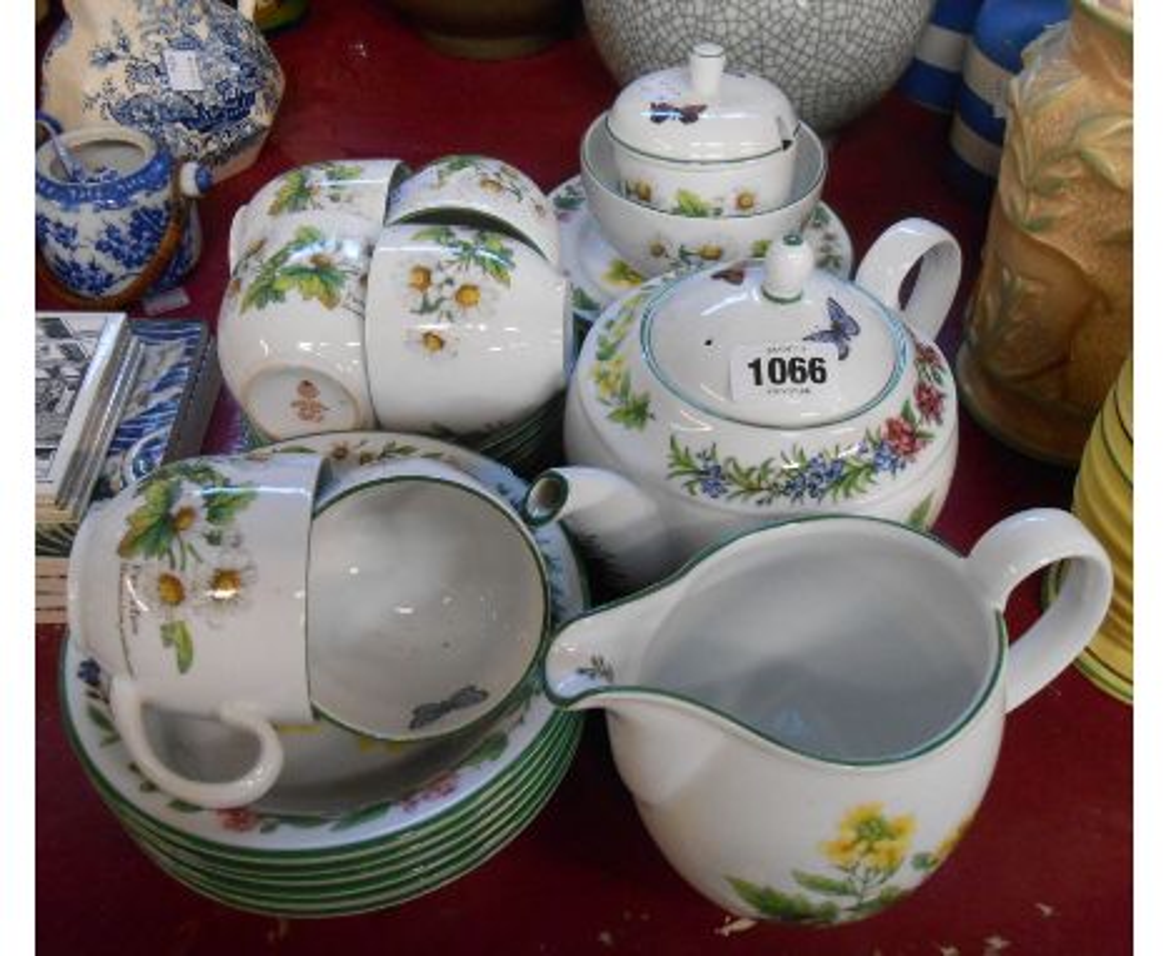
Which one is farther, camera-wise: the yellow pottery vase at pixel (x=1112, y=534) or the saucer at pixel (x=621, y=279)? -> The saucer.
How long is the saucer at pixel (x=621, y=279) in reality? -> 13.7 cm.
